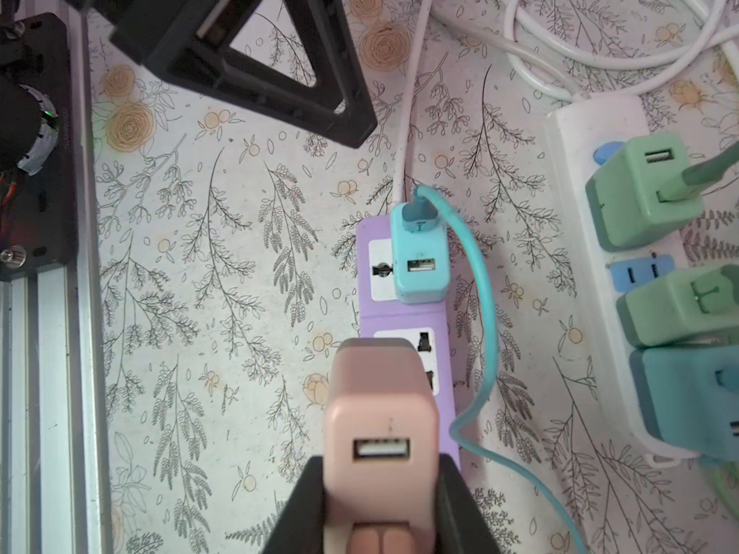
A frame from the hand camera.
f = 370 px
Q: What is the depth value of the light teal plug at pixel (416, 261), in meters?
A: 0.170 meters
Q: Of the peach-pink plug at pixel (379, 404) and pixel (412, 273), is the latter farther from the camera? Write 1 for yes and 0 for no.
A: 1
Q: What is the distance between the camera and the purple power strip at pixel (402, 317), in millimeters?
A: 208 millimeters
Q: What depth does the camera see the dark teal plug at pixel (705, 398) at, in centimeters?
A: 14.4 centimeters
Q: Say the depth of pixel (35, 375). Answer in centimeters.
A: 26.0 centimeters
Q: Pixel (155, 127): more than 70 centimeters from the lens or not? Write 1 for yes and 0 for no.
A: 0
